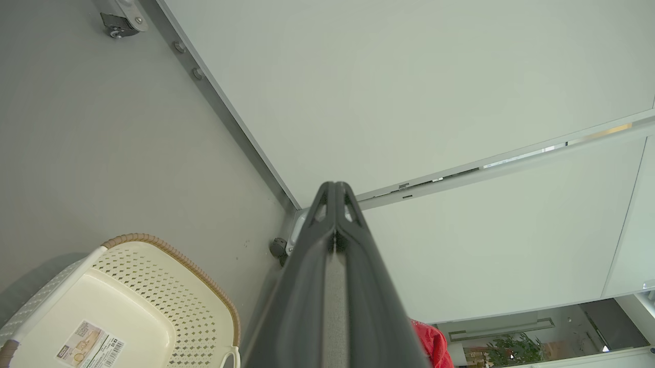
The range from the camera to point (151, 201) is 20.9 in.
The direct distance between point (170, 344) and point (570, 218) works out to 50.7 in.
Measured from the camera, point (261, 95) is 28.9 in away.
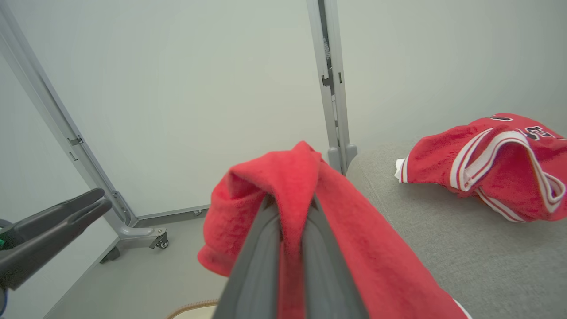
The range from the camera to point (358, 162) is 20.3 in.
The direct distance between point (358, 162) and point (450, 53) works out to 20.4 in.
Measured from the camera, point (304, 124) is 31.2 in away.
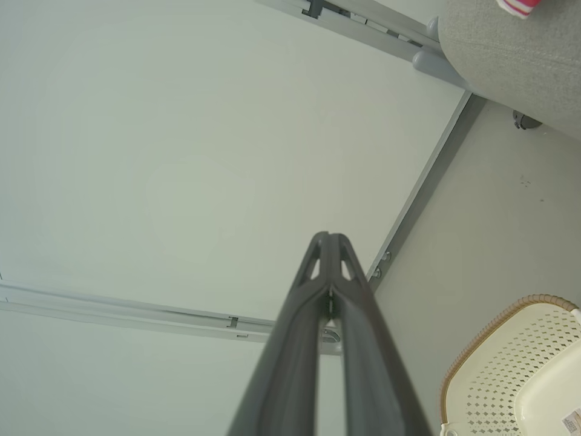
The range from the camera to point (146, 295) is 41.1 in.
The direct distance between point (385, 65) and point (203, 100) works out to 16.9 in.
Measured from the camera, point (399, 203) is 33.4 in away.
